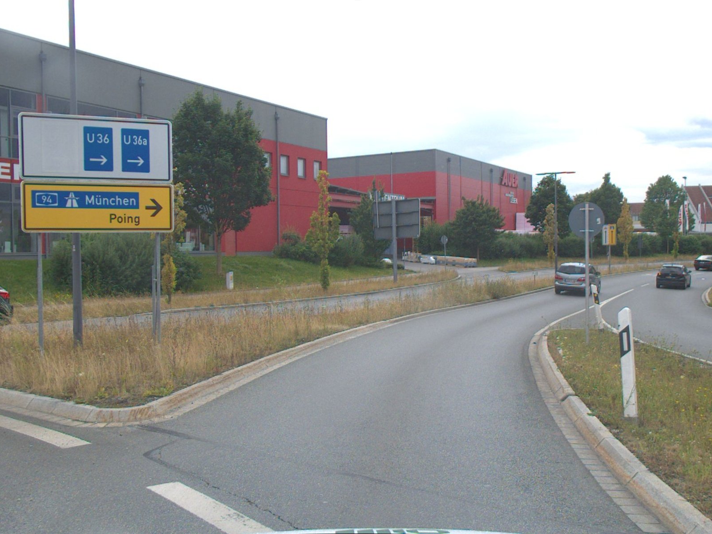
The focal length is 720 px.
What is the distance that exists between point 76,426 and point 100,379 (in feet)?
5.53

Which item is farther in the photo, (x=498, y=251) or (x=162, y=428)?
(x=498, y=251)

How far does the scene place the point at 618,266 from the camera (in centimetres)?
6239

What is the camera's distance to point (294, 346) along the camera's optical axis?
43.9 ft

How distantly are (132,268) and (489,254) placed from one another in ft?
163

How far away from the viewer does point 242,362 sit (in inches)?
432

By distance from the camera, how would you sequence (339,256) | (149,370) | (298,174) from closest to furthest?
(149,370) < (339,256) < (298,174)

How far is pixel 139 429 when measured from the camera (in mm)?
6869

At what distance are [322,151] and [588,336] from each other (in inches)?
1810

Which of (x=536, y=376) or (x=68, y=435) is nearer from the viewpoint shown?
(x=68, y=435)

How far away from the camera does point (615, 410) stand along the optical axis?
754cm

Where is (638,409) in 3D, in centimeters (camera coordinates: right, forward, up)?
(277, 706, -133)

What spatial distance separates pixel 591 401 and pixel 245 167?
1303 inches

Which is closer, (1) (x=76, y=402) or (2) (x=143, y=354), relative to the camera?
(1) (x=76, y=402)

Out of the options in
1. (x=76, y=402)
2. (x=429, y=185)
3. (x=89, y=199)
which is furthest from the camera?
(x=429, y=185)

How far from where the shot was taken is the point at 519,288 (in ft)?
120

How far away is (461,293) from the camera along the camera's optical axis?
30.0m

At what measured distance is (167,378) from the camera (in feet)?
28.6

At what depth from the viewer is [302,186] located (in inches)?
2260

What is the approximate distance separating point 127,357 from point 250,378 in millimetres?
1963

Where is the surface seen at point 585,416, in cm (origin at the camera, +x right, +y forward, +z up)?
(238, 748, -148)

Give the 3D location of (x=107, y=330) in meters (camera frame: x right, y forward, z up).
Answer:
(-4.93, 14.26, -1.20)

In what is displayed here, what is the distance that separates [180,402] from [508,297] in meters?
27.2
